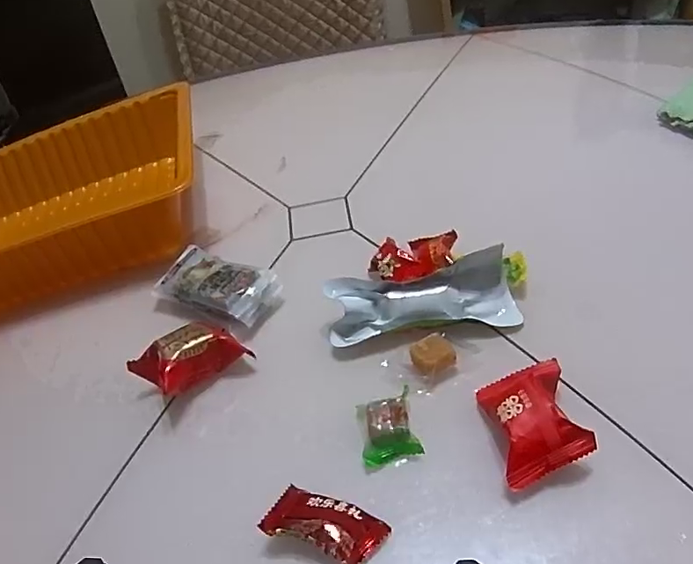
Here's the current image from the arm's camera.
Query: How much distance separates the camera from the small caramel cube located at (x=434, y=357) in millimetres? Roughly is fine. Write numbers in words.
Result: Three hundred sixty-one millimetres.
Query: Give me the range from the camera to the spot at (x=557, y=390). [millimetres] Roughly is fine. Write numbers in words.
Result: Three hundred thirty-five millimetres.
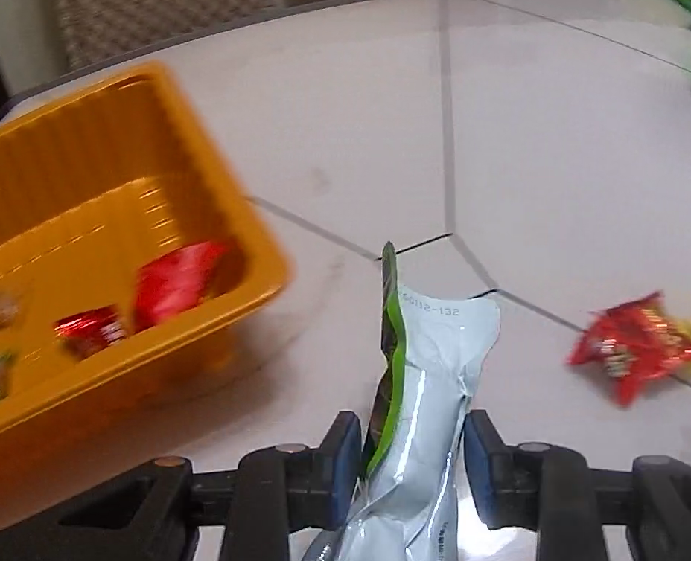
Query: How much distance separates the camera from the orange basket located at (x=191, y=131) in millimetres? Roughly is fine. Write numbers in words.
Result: Two hundred sixty-seven millimetres.
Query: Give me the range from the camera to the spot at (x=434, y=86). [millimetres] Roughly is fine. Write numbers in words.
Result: Four hundred twelve millimetres.
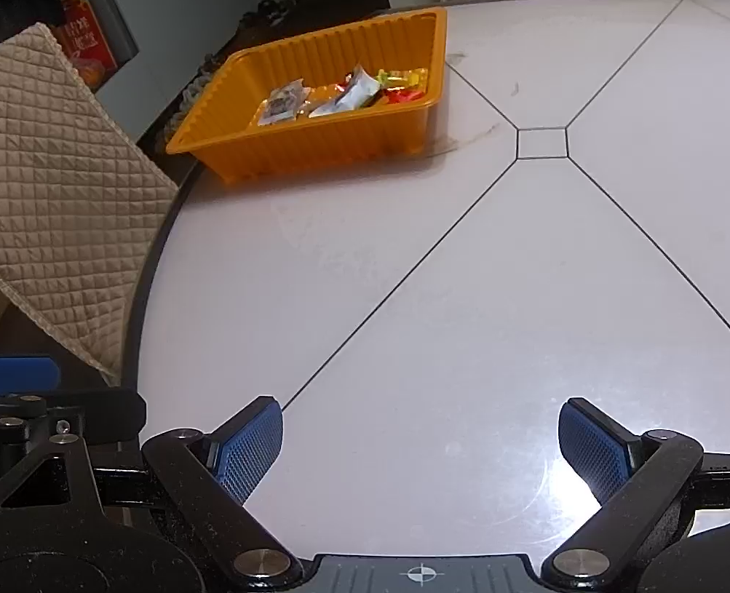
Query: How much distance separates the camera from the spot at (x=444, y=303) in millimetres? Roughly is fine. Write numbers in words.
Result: Three hundred seventy-six millimetres.
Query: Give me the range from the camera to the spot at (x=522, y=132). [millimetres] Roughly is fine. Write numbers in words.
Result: Four hundred seventy-three millimetres.
